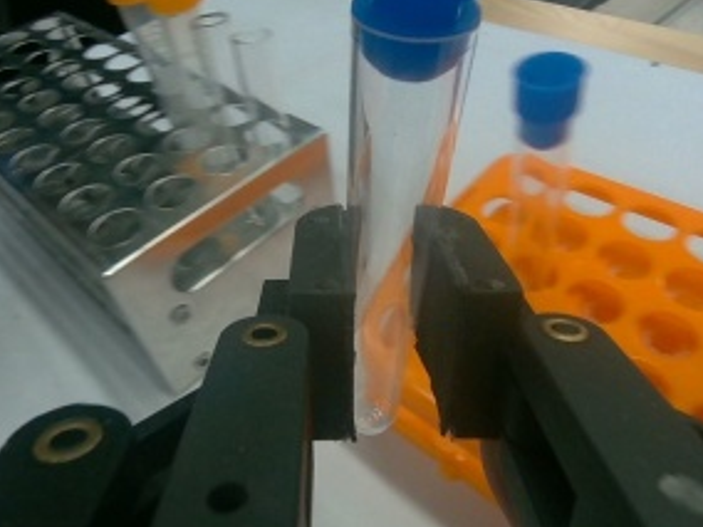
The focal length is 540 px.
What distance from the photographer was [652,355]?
15.9cm

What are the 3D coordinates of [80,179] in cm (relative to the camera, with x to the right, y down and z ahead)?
(-10.5, -3.3, 20.5)

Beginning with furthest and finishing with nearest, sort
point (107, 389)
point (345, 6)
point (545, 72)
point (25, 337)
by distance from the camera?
point (345, 6)
point (25, 337)
point (107, 389)
point (545, 72)

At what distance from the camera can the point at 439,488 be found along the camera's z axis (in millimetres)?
187

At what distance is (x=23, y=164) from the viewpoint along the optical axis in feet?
0.711

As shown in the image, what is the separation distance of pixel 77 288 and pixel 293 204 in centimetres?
12.7

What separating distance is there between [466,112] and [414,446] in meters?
0.226

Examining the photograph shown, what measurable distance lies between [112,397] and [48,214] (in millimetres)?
81

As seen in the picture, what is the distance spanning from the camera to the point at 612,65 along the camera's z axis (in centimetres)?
36.6

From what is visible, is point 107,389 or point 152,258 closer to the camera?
point 152,258

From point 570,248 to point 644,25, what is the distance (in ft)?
1.166

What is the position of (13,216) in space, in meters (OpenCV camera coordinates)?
(-0.179, -0.025, 0.281)

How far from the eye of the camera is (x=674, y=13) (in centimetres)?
189.5

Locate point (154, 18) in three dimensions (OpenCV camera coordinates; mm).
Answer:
(-76, -95, 205)

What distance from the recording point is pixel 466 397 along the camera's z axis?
0.272ft

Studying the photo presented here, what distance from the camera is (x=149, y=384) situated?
226 mm

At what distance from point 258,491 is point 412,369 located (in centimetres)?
11.9

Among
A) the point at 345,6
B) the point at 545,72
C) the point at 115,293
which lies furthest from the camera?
the point at 345,6

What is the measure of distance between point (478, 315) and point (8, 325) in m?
0.259

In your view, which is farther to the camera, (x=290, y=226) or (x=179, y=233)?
(x=290, y=226)

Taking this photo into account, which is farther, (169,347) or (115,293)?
(169,347)

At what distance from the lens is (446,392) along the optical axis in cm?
8.5

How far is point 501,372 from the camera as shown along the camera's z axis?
8.1 cm
